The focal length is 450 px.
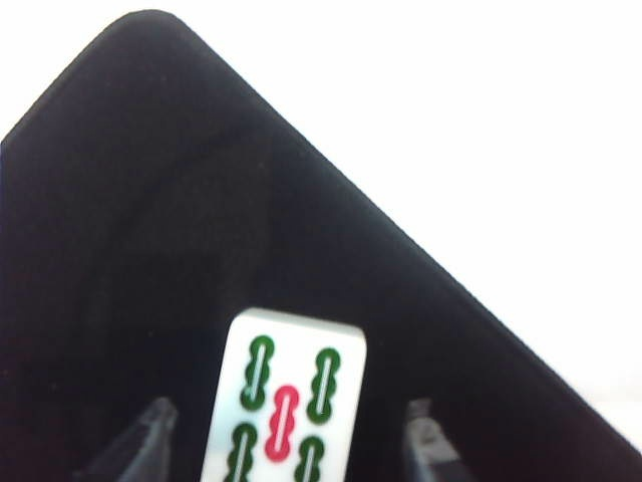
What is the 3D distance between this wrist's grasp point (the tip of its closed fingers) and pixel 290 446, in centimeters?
1.1

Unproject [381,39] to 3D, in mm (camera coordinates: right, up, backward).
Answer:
(15, 57, -130)

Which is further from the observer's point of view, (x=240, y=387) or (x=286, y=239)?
(x=286, y=239)

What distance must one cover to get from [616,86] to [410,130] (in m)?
0.06

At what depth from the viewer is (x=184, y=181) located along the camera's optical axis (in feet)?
0.42

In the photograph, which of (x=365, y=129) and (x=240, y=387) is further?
(x=365, y=129)

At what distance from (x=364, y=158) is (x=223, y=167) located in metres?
0.04

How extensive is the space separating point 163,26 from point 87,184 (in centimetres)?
4.9

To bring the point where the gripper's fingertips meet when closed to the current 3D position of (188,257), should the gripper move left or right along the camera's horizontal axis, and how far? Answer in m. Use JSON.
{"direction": "left", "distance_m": 0.030}

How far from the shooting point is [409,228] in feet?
0.42

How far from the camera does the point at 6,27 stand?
0.435ft

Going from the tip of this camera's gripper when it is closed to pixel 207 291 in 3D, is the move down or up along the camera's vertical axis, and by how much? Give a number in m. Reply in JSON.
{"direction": "up", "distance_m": 0.024}

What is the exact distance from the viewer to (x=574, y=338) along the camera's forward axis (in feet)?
0.41

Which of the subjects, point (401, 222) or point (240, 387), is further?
point (401, 222)

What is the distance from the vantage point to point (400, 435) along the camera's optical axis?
0.12 metres

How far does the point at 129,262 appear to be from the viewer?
127mm

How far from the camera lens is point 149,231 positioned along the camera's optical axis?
0.13m

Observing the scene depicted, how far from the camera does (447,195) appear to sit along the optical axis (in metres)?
0.13

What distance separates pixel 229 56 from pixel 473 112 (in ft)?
0.23

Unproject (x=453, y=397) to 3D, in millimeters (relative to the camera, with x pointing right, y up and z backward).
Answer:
(34, -42, -124)

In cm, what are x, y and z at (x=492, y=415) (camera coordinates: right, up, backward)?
(4.4, -4.7, -12.4)

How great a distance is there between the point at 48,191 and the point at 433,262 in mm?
109

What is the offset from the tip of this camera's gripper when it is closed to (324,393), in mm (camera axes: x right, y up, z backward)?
(8, 4, -8)

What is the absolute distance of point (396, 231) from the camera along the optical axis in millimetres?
126
